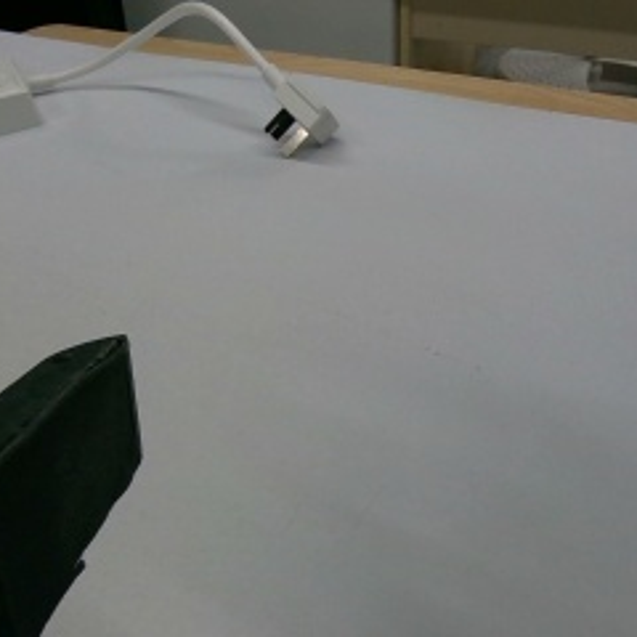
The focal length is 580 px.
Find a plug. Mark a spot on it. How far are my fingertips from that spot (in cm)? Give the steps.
Where the fingertips would meet: at (395, 351), depth: about 11.2 cm
Plug: at (306, 126), depth: about 32.3 cm
Ahead = object depth - fingertip depth = 32.3 - 11.2 = 21.1 cm
Right of the fingertips: about -3.3 cm
Down from the fingertips: about -11.4 cm
Total distance = sqrt(ahead^2 + right^2 + down^2) = sqrt(21.1^2 + (-3.3)^2 + (-11.4)^2) = 24.2 cm
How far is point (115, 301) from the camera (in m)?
0.249
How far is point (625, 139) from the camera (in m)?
0.335
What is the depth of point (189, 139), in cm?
36.8
